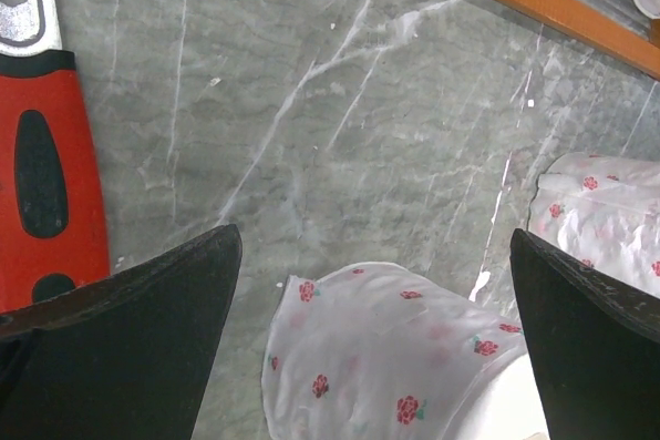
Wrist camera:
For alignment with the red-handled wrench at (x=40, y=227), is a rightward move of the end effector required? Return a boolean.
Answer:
False
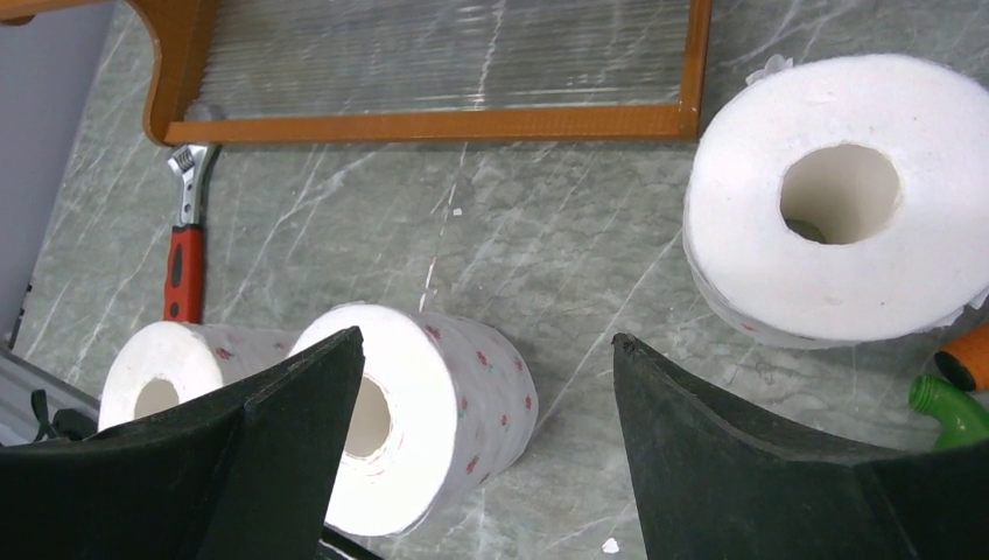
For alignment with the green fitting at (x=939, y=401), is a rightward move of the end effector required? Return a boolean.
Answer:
True
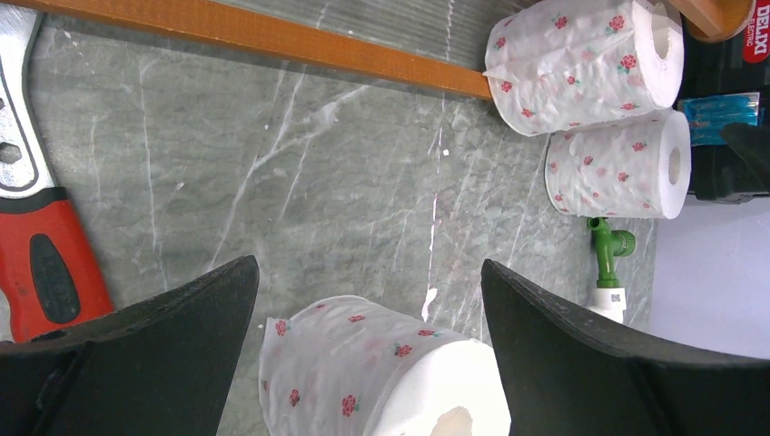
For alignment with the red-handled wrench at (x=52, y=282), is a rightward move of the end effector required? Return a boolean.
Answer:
False
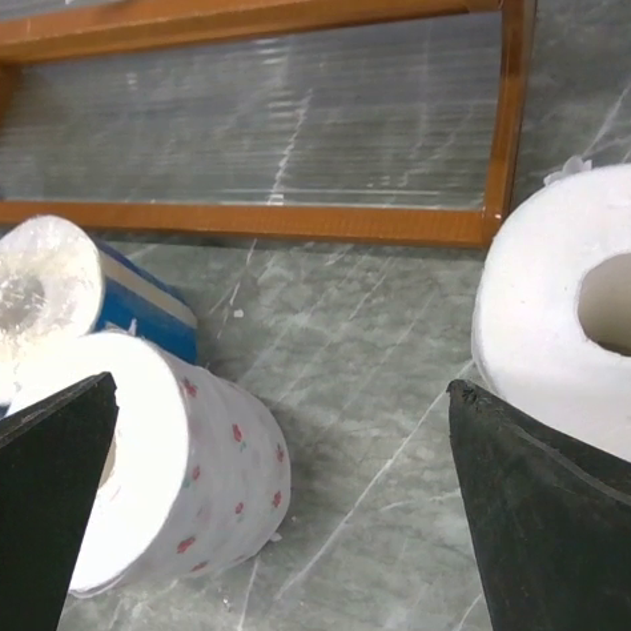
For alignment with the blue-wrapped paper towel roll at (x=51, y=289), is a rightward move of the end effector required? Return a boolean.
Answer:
False
